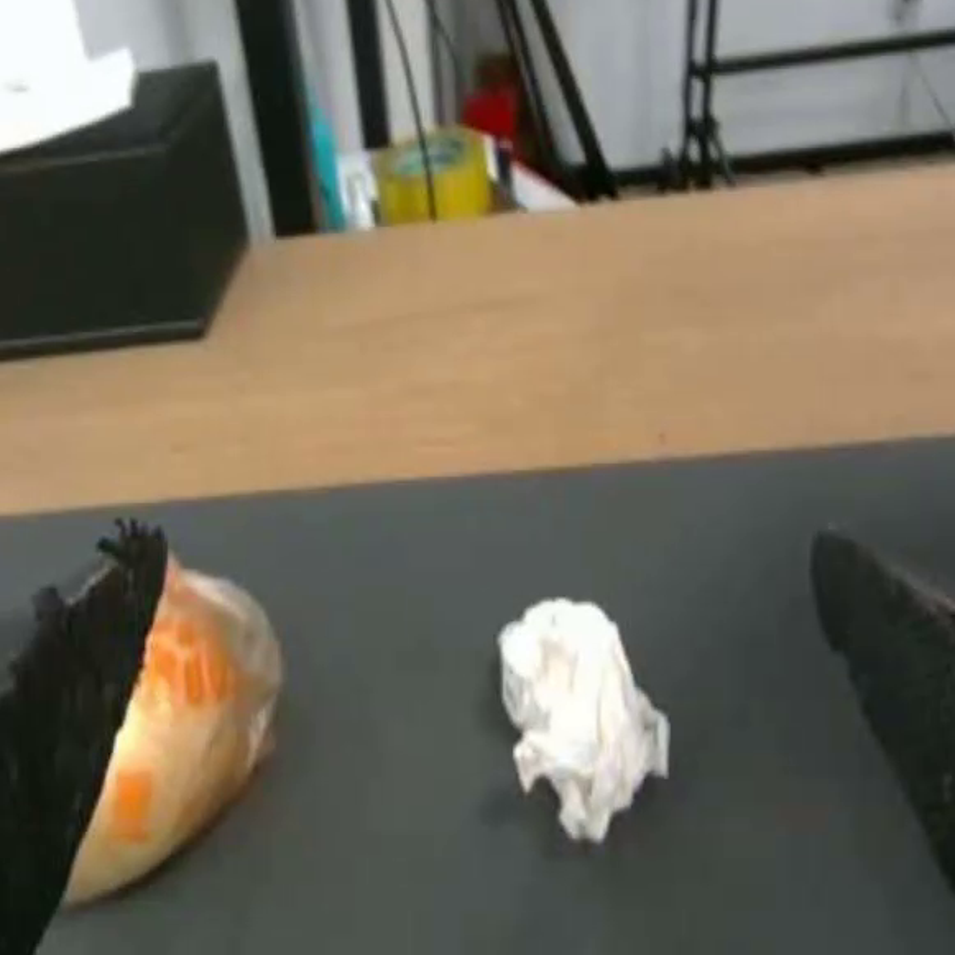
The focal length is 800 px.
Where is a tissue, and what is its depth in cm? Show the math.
Pixel: (581, 710)
Edge pixels: (513, 752), (636, 685)
Size in pixels = √((636 - 513)² + (752 - 685)²) = 140 px
True size ≈ 3.8 cm
Depth = focal length × true size / size in pixels = 800 × 3.8 / 140 = 21.7 cm
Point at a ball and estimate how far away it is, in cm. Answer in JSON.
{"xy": [178, 730], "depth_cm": 22.8}
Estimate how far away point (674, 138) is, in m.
2.681
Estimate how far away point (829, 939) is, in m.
0.214
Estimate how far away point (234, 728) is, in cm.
24.2
